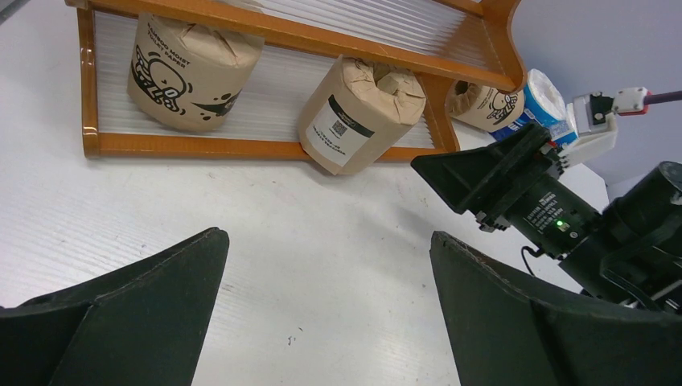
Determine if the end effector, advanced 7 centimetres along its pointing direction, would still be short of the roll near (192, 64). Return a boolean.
true
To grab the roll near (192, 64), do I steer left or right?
left
